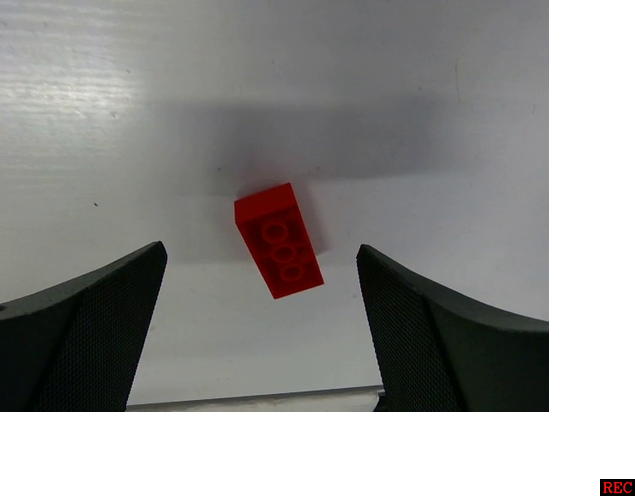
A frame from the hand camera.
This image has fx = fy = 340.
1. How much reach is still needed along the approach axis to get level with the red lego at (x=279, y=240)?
1.6 centimetres
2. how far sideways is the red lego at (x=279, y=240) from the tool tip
Right: 0.9 centimetres
